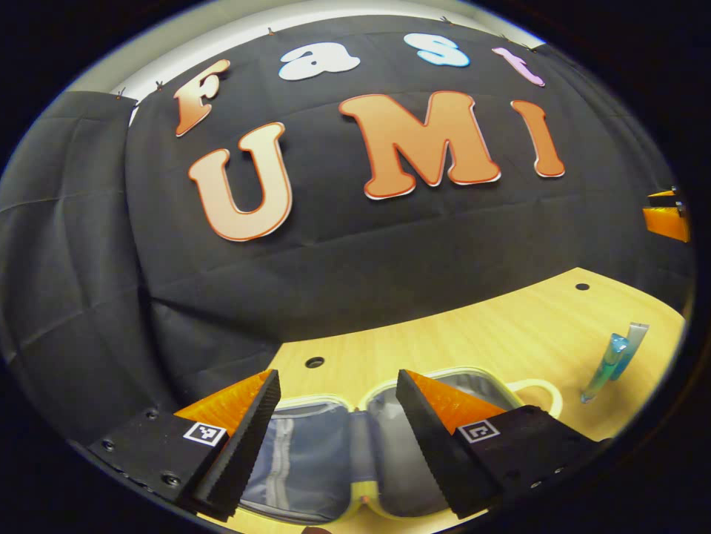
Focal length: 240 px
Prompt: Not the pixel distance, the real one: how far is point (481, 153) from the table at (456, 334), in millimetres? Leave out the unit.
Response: 573

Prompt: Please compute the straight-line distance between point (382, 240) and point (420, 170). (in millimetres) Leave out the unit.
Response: 226

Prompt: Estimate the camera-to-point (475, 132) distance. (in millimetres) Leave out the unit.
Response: 480

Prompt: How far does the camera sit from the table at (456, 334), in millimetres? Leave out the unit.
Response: 608

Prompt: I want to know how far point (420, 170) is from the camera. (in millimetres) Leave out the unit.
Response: 529

